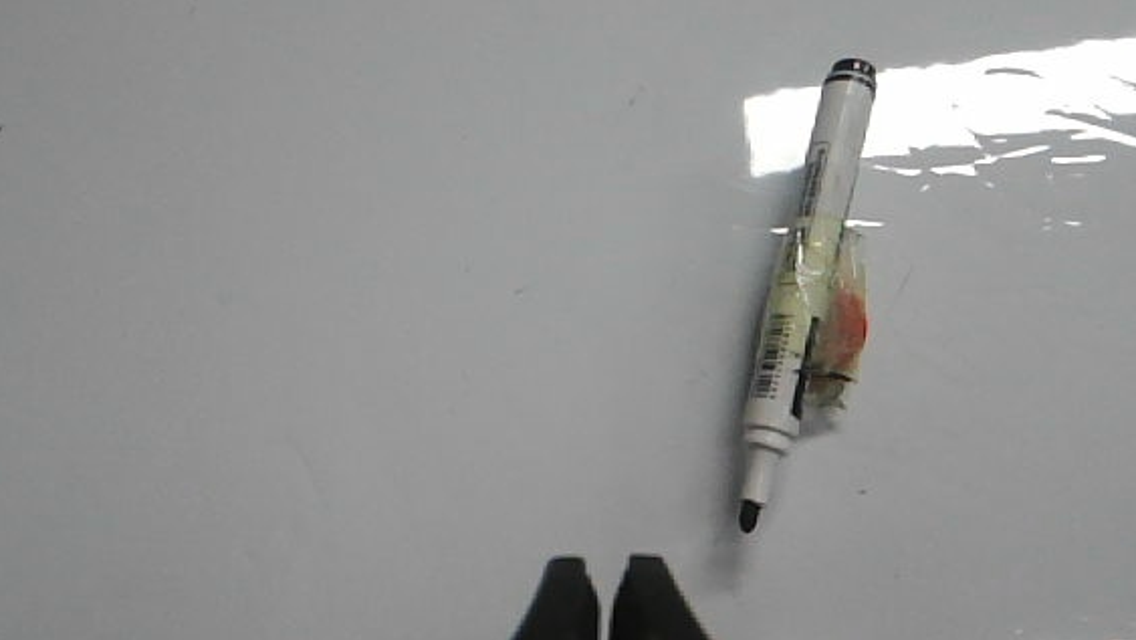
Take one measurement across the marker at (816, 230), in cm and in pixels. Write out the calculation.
True size ≈ 13.4 cm
Opposite edges: (742, 527), (859, 61)
Size in pixels = √((859 - 742)² + (527 - 61)²) = 480 px
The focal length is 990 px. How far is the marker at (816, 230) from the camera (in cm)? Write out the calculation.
Depth = focal length · true size / size in pixels = 990 · 13.4 / 480 = 27.6 cm
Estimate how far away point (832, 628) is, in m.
0.262
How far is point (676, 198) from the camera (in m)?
0.303
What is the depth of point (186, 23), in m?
0.335
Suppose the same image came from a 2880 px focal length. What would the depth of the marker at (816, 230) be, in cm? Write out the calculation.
Depth = focal length · true size / size in pixels = 2880 · 13.4 / 480 = 80.4 cm
